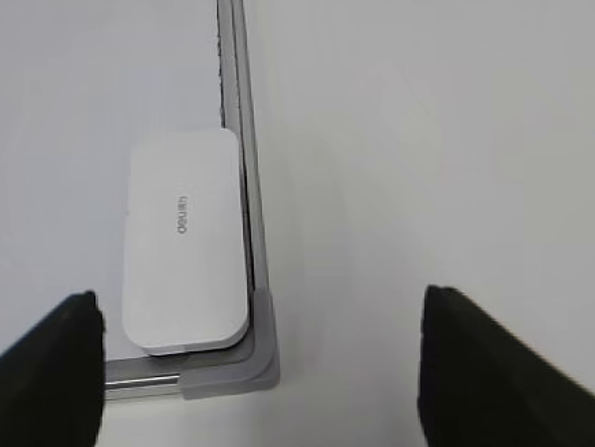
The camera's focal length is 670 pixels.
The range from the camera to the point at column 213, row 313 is 30.8 cm.
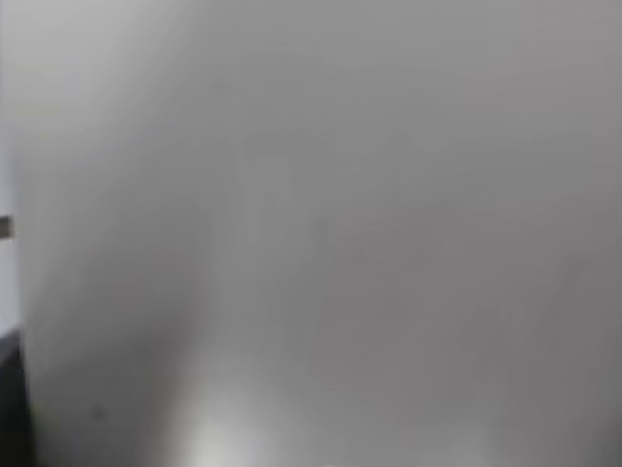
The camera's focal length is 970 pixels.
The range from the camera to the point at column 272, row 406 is 10.3 cm.
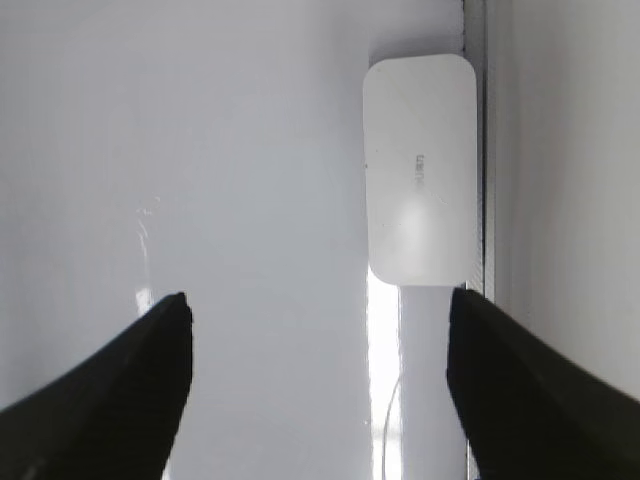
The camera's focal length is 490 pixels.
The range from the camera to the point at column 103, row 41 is 33.5 cm.
